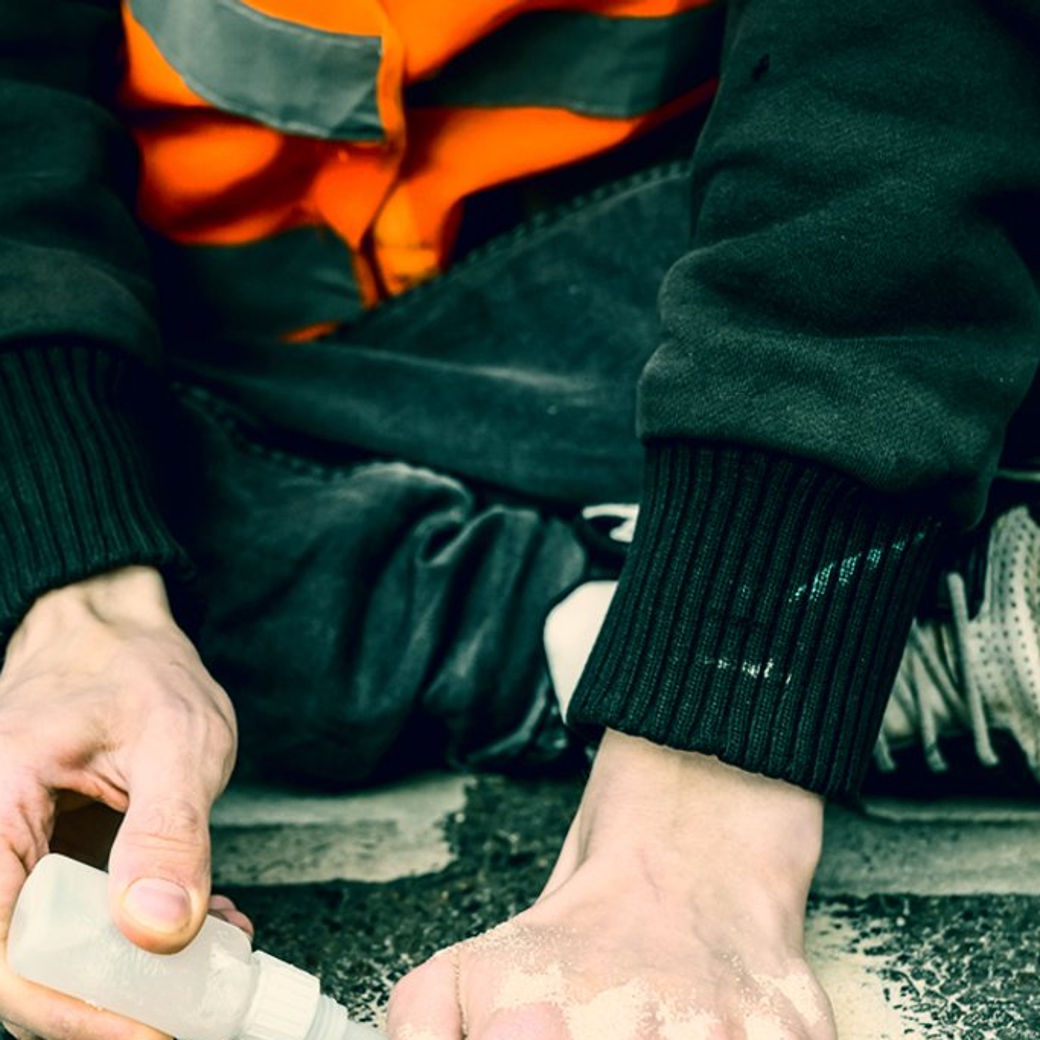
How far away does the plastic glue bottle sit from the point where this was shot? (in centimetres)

Its depth is about 58.8 cm.

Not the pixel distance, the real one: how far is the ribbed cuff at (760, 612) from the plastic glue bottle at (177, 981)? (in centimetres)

It's about 17.0 cm.

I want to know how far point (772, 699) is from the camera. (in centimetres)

Roughly 61.9 cm.

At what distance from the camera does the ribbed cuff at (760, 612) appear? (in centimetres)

Close to 61.7 cm.

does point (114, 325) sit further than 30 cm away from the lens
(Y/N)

Y

